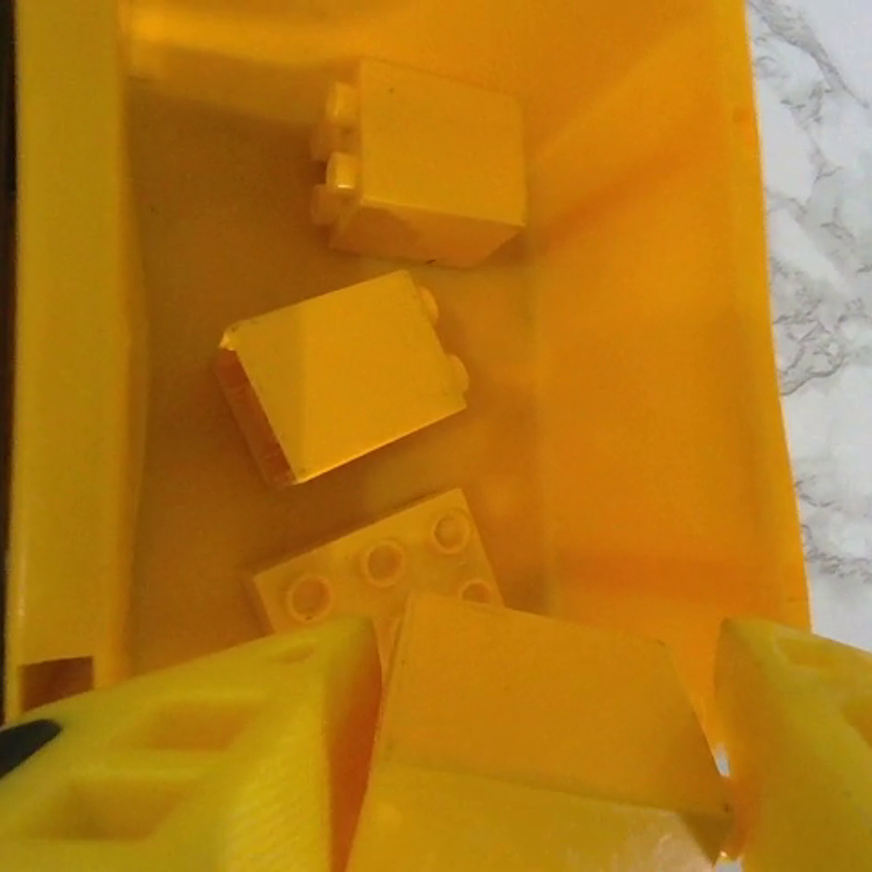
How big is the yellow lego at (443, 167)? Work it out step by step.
Physical size ≈ 4.8 cm
Edge pixels: (313, 150), (524, 178)
Size in the image = √((524 − 313)² + (178 − 150)²) = 213 px
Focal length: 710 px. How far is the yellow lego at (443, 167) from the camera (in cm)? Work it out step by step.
Depth = focal length × physical size ÷ size in the image = 710 × 4.8 ÷ 213 = 16.0 cm
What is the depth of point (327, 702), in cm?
7.6
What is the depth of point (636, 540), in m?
0.159
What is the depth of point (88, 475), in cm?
7.9
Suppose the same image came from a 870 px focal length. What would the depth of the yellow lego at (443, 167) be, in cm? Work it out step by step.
Depth = focal length × physical size ÷ size in the image = 870 × 4.8 ÷ 213 = 19.6 cm
